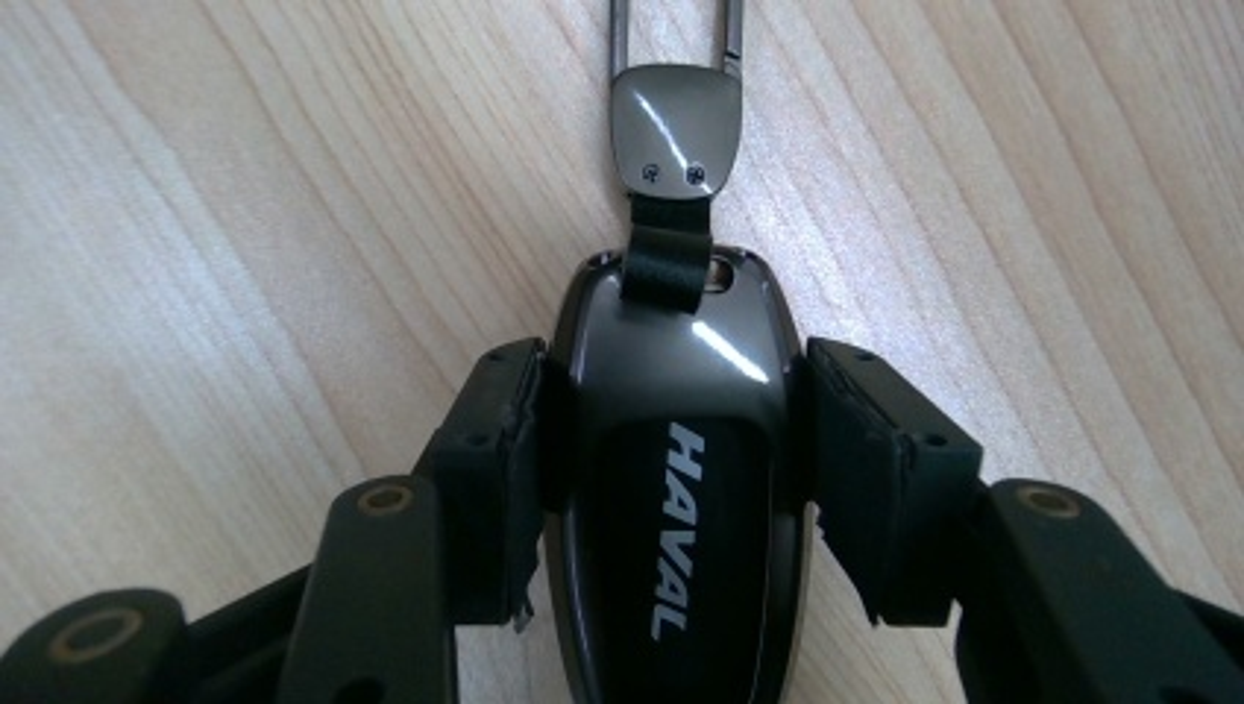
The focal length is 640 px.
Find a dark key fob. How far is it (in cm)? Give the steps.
Pixel: (676, 497)
Edges: (553, 480), (800, 472)
Size in the image = sqrt((800 - 553)**2 + (480 - 472)**2) = 247 px
True size ~ 3.3 cm
Distance from the camera = focal length * true size / size in the image = 640 * 3.3 / 247 = 8.6 cm
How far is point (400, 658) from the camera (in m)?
0.048
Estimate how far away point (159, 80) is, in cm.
10.6
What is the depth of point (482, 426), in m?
0.072
